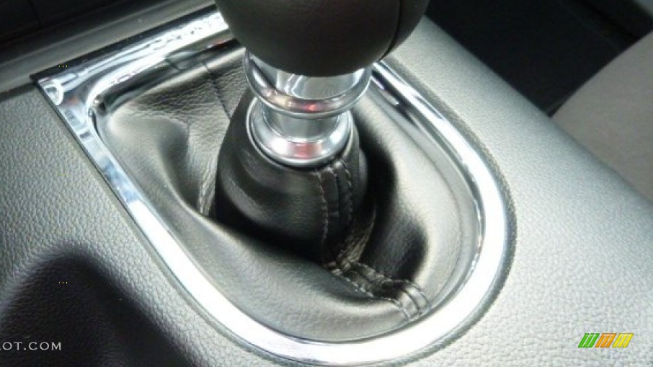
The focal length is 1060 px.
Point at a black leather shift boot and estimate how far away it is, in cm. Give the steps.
Pixel: (274, 273)
Endpoints: (100, 117), (440, 291)
Span in pixels = √((440 - 100)² + (291 - 117)²) = 382 px
Real span ≈ 13.1 cm
Distance = focal length × real span / span in pixels = 1060 × 13.1 / 382 = 36.4 cm
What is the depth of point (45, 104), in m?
0.368
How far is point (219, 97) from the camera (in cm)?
40.1
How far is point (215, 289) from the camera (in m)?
0.326
